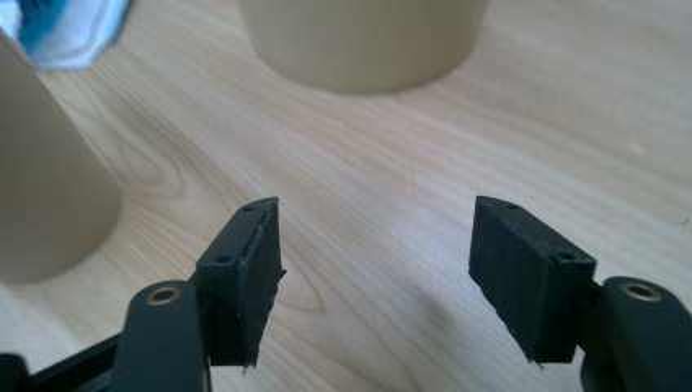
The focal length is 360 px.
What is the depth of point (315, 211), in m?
0.141
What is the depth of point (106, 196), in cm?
13.5
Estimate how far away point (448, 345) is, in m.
0.114
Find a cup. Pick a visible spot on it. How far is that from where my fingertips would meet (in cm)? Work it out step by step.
Where the fingertips would meet: at (373, 216), depth ≈ 11.2 cm
Cup: at (346, 44), depth ≈ 15.5 cm
Ahead = object depth - fingertip depth = 15.5 - 11.2 = 4.3 cm
Right of the fingertips ≈ -0.8 cm
Down from the fingertips ≈ -7.3 cm
Total distance = √(ahead² + right² + down²) = √(4.3² + (-0.8)² + (-7.3)²) = 8.5 cm
